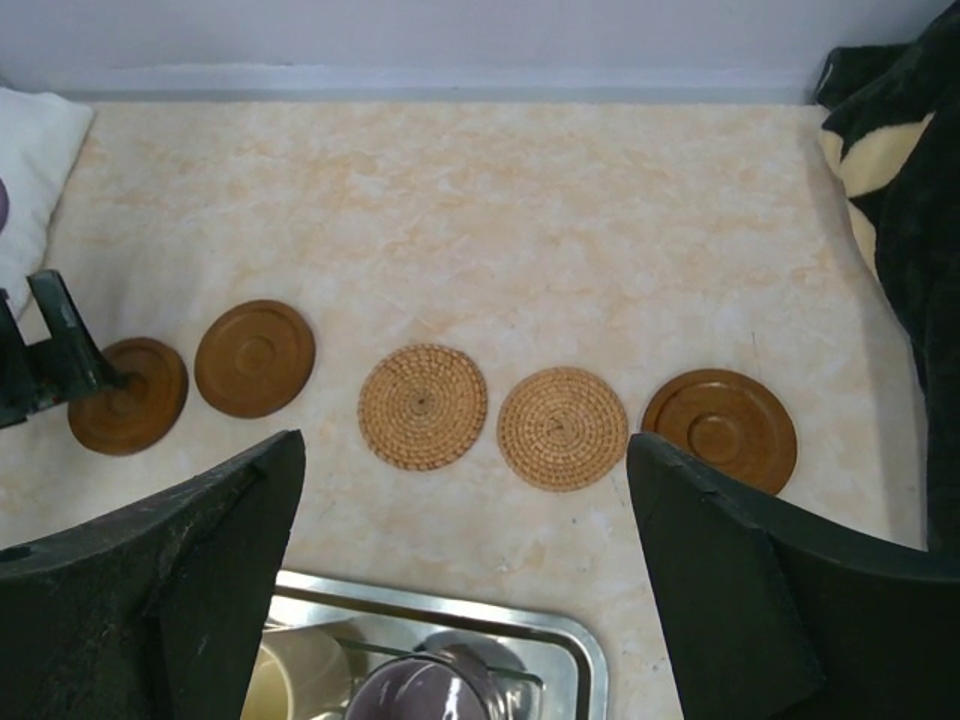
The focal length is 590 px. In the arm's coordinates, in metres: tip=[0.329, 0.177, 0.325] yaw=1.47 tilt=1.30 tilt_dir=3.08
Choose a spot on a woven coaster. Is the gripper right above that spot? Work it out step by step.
Woven coaster: pixel (561, 426)
Where the gripper would land: (538, 564)
Error right in the picture ≈ 0.023 m
Error up in the picture ≈ 0.101 m
Picture right, in the arm's axes = (cos(yaw), sin(yaw)) = (cos(1.47), sin(1.47)) = (0.101, 0.995)
Picture up, in the arm's axes = (-sin(yaw), cos(yaw)) = (-0.995, 0.101)
Move = error right * picture right + error up * picture up = 0.023 * (0.101, 0.995) + 0.101 * (-0.995, 0.101) = (-0.098, 0.033) m
Target = tip + move = (0.329, 0.177) + (-0.098, 0.033) = (0.231, 0.210) m
Distance to move = sqrt((-0.098)^2 + 0.033^2) = 0.103 m
Lined up (within 0.02 m)? 0.103 >= 0.02, so no
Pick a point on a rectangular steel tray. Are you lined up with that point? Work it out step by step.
Rectangular steel tray: pixel (545, 659)
Where the gripper would land: (538, 564)
Error right in the picture ≈ 0.002 m
Error up in the picture ≈ -0.062 m
Picture right, in the arm's axes = (cos(yaw), sin(yaw)) = (cos(1.47), sin(1.47)) = (0.101, 0.995)
Picture up, in the arm's axes = (-sin(yaw), cos(yaw)) = (-0.995, 0.101)
Move = error right * picture right + error up * picture up = 0.002 * (0.101, 0.995) + (-0.062) * (-0.995, 0.101) = (0.062, -0.004) m
Target = tip + move = (0.329, 0.177) + (0.062, -0.004) = (0.391, 0.173) m
Distance to move = sqrt(0.062^2 + (-0.004)^2) = 0.062 m
Lined up (within 0.02 m)? 0.062 >= 0.02, so no
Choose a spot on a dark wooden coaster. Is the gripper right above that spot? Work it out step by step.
Dark wooden coaster: pixel (722, 416)
Where the gripper would land: (538, 564)
Error right in the picture ≈ 0.142 m
Error up in the picture ≈ 0.102 m
Picture right, in the arm's axes = (cos(yaw), sin(yaw)) = (cos(1.47), sin(1.47)) = (0.101, 0.995)
Picture up, in the arm's axes = (-sin(yaw), cos(yaw)) = (-0.995, 0.101)
Move = error right * picture right + error up * picture up = 0.142 * (0.101, 0.995) + 0.102 * (-0.995, 0.101) = (-0.087, 0.152) m
Target = tip + move = (0.329, 0.177) + (-0.087, 0.152) = (0.242, 0.329) m
Distance to move = sqrt((-0.087)^2 + 0.152^2) = 0.175 m
Lined up (within 0.02 m)? 0.175 >= 0.02, so no
